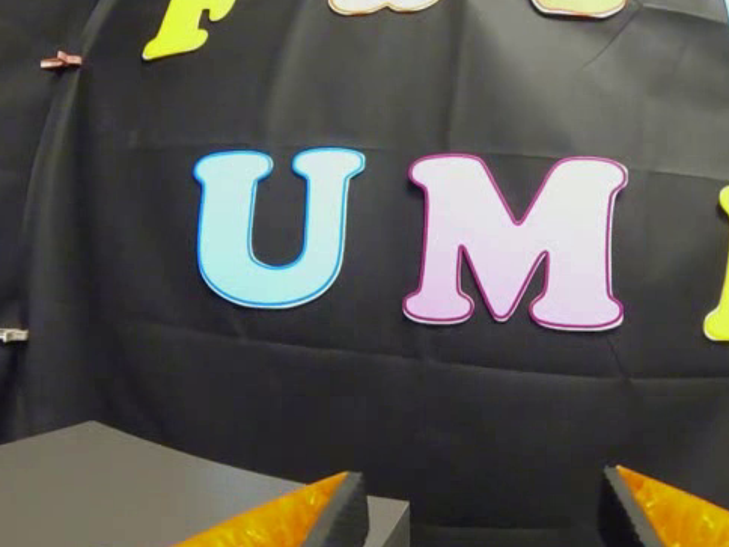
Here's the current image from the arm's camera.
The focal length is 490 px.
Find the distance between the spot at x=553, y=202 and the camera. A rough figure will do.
Approx. 28 inches.
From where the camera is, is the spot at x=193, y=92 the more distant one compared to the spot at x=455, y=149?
Yes.
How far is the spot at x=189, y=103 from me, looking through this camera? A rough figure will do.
Approx. 36 inches.
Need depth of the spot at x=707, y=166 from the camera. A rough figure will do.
Approx. 25 inches.
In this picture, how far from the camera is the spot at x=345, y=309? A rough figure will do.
Approx. 32 inches.
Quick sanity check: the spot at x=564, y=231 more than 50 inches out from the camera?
No.
